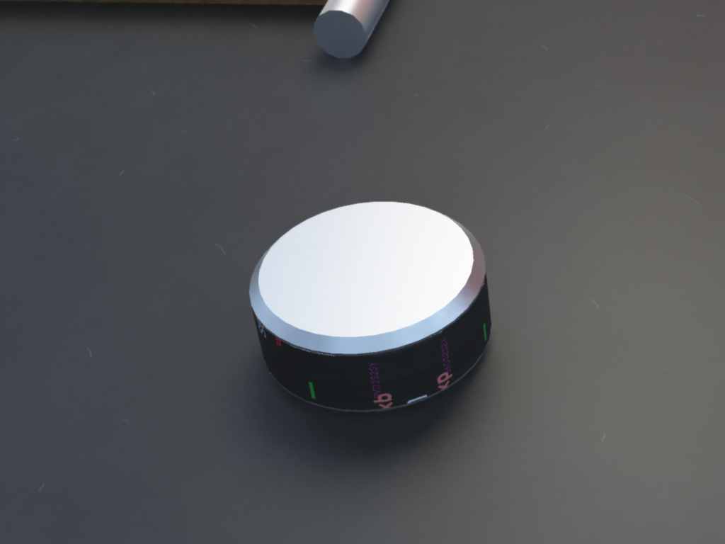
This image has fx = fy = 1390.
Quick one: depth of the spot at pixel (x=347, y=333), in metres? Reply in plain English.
Estimated at 0.467 m.
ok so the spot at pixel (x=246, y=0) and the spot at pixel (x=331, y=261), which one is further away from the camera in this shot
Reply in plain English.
That's the spot at pixel (x=246, y=0).
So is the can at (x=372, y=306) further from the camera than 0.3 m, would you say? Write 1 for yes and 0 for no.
1
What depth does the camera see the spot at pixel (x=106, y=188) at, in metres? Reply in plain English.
Looks like 0.621 m.
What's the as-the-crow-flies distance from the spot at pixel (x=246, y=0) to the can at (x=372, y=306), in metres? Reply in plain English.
~0.306 m
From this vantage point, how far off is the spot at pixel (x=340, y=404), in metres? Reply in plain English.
Depth: 0.481 m.
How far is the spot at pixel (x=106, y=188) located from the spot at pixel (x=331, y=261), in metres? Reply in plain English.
roughly 0.164 m
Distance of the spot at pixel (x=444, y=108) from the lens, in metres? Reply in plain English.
0.636 m from the camera.
